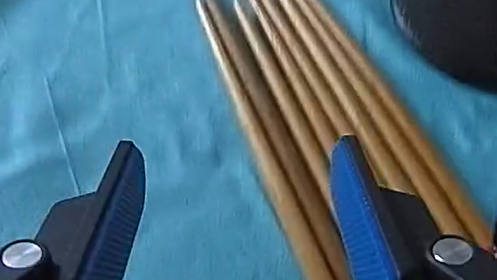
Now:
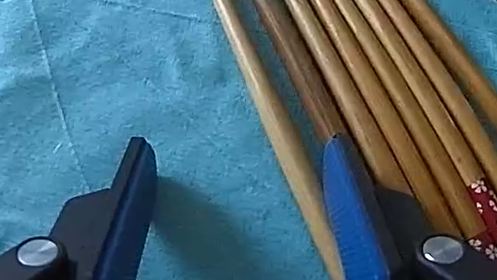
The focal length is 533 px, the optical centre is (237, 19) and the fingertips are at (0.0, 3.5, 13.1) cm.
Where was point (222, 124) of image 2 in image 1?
[216, 200]
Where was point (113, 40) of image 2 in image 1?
[122, 125]
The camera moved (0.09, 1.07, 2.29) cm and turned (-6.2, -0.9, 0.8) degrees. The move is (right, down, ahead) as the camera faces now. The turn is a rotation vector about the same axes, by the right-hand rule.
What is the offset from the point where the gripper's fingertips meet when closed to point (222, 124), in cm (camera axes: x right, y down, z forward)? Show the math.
In image 1: (216, 200)
Lens distortion: too large to triangulate
Depth ≈ 13.7 cm
Right of the camera = (x - centre x) · depth / focal length = (222 - 237) · 13.7 / 533 = -0.4 cm
Down from the camera = (y - centre y) · depth / focal length = (124 - 19) · 13.7 / 533 = 2.7 cm
From the fingertips = (right, down, depth) - fingertips = (-0.4, 2.7, 13.7) - (0.0, 3.5, 13.1) = (-0.4, -0.8, 0.6) cm
If I closed now, would that point be between the fingertips? maybe
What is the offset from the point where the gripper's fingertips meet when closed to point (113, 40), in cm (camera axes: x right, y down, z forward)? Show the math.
In image 1: (122, 125)
Lens distortion: too large to triangulate
Depth ≈ 15.0 cm
Right of the camera = (x - centre x) · depth / focal length = (113 - 237) · 15.0 / 533 = -3.5 cm
Down from the camera = (y - centre y) · depth / focal length = (40 - 19) · 15.0 / 533 = 0.6 cm
From the fingertips = (right, down, depth) - fingertips = (-3.5, 0.6, 15.0) - (0.0, 3.5, 13.1) = (-3.5, -2.9, 1.9) cm
If I closed now, would that point be between the fingertips? no
